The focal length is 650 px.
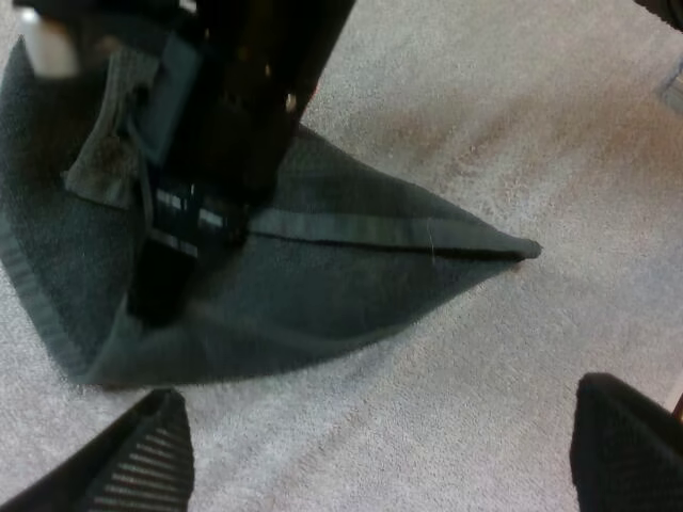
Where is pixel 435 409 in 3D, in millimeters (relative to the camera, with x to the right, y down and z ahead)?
(44, 78, 362)

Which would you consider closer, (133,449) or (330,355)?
(133,449)

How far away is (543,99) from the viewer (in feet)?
1.626

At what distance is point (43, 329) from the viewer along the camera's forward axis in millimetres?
347

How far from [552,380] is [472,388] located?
2.00 inches

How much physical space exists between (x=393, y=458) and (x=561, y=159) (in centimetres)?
25.3

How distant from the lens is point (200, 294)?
1.194ft

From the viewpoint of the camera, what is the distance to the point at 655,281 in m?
0.434

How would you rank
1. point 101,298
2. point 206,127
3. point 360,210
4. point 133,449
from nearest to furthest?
point 133,449 → point 206,127 → point 101,298 → point 360,210

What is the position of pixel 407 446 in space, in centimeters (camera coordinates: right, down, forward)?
(2.7, 9.5, 34.9)

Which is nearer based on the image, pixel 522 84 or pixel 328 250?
pixel 328 250

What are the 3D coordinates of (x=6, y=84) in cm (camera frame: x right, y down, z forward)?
(-21.2, -11.2, 39.8)

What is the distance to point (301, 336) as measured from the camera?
0.367m

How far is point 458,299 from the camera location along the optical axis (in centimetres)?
39.8

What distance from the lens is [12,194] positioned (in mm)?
373

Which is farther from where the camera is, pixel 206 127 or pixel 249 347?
pixel 249 347

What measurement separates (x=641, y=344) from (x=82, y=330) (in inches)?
12.96

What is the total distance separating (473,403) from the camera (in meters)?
0.368

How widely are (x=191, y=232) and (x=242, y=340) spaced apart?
9.9cm

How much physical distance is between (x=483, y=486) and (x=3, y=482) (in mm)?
237

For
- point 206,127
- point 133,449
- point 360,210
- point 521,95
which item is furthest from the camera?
point 521,95

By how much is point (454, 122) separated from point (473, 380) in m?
0.194

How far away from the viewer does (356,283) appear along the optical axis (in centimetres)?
38.8
